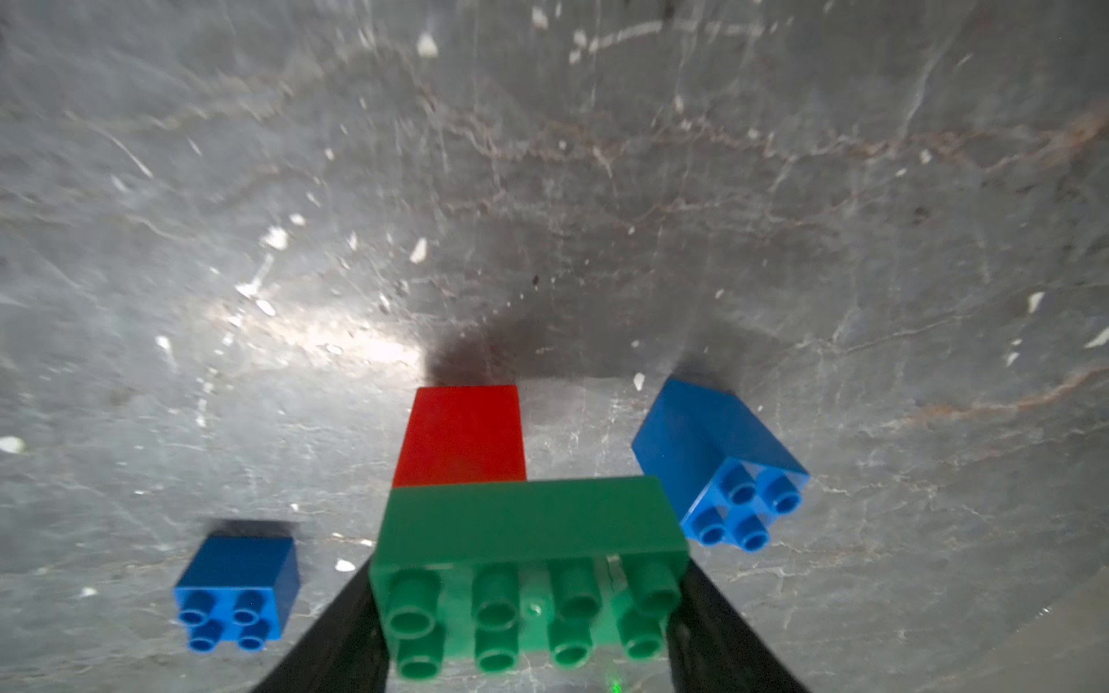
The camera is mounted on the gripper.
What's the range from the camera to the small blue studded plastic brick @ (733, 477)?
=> 11.1 centimetres.
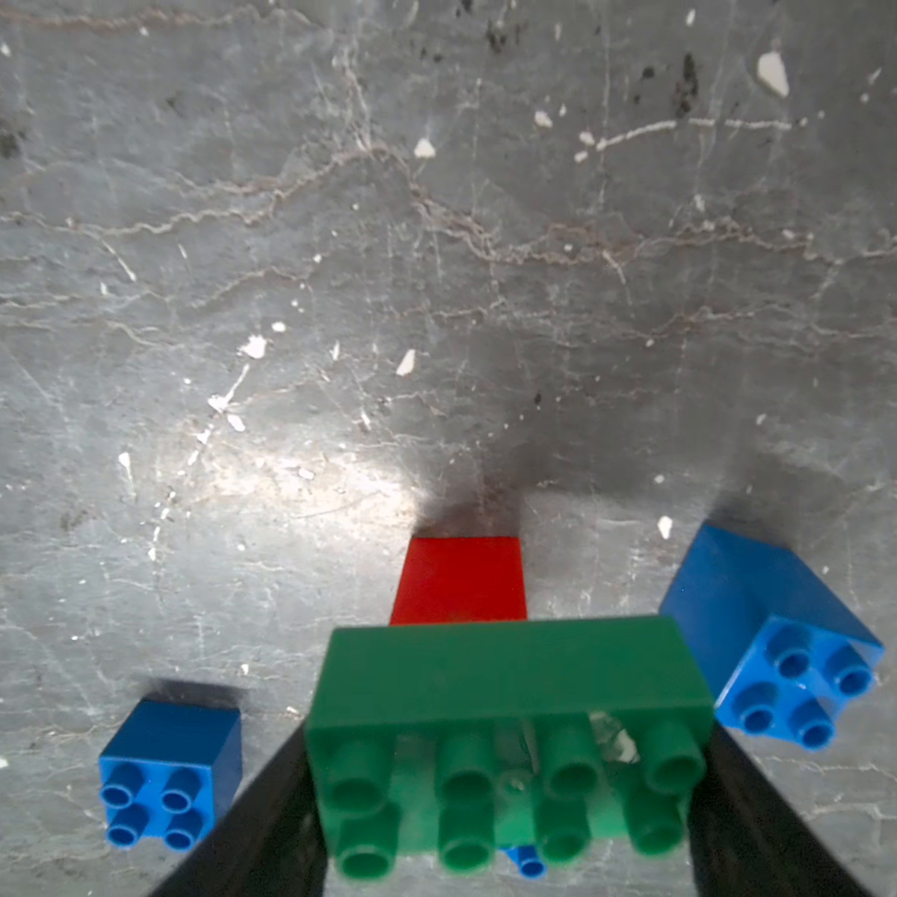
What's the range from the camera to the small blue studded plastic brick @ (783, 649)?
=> 11.3 centimetres.
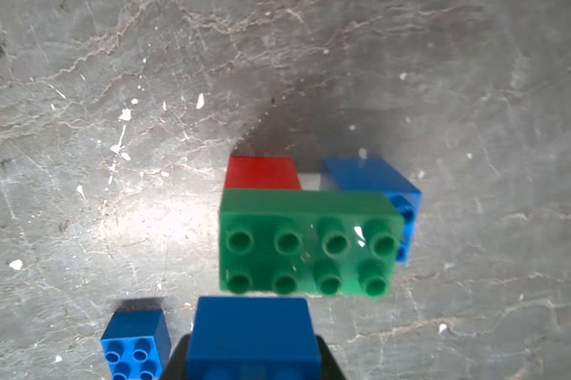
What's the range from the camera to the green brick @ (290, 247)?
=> 10.3 centimetres.
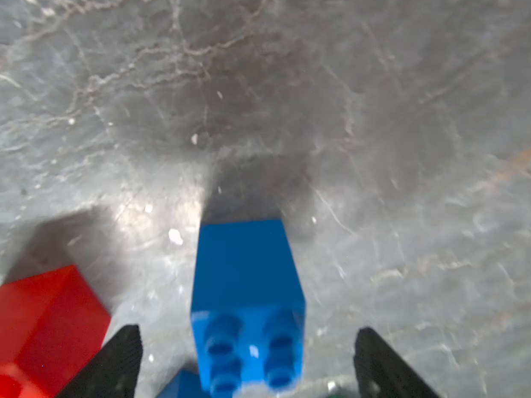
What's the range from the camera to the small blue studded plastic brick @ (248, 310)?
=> 7.9 centimetres.
